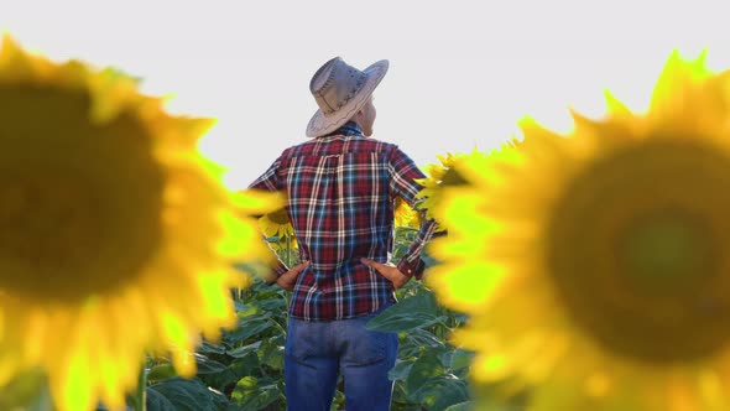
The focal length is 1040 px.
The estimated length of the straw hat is 39 cm.
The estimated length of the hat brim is 39 cm.
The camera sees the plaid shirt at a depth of 356 cm.
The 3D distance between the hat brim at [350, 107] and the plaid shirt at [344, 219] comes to 44 cm.
